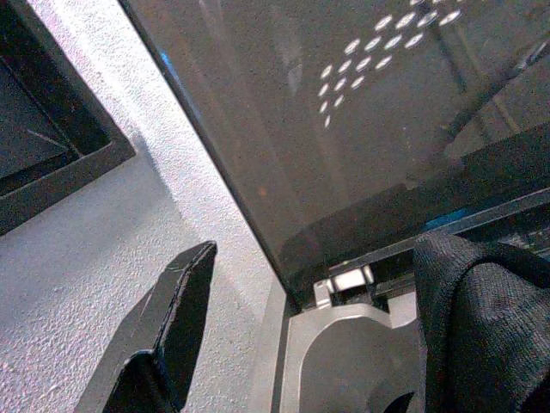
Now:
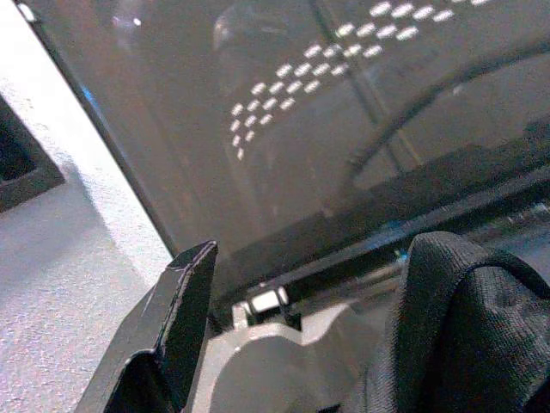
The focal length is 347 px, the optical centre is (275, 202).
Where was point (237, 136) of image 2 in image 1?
[325, 102]
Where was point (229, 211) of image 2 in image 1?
[313, 184]
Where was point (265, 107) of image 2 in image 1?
[358, 68]
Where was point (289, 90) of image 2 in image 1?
[387, 48]
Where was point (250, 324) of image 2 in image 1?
[334, 304]
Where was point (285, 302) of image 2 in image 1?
[372, 281]
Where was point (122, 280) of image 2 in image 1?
hidden
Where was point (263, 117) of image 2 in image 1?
[355, 80]
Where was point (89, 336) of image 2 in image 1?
hidden
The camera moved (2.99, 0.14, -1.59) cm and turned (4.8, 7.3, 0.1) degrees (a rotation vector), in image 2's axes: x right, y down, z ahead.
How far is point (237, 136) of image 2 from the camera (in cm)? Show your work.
Match in image 1: (325, 102)
Lens distortion: small
Without the rotation = (325, 102) rotated by (-4.8, -7.3, -0.1) degrees = (280, 134)
Parallax in x = 280 - 237 = 43 px
Pixels from centre = 280 - 275 = 5 px
Depth = (focal length * move right - pixels from centre * move ahead) / parallax = (347 * 2.99 - 5 * (-1.59)) / 43 = (1037.53 - (-7.95)) / 43 = 1045.48 / 43 = 24.3 cm
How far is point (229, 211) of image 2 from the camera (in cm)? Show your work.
Match in image 1: (313, 184)
Lens distortion: small
Without the rotation = (313, 184) rotated by (-4.8, -7.3, -0.1) degrees = (269, 213)
Parallax in x = 269 - 229 = 40 px
Pixels from centre = 269 - 275 = -6 px
Depth = (focal length * move right - pixels from centre * move ahead) / parallax = (347 * 2.99 - (-6) * (-1.59)) / 40 = (1037.53 - 9.54) / 40 = 1027.99 / 40 = 25.7 cm
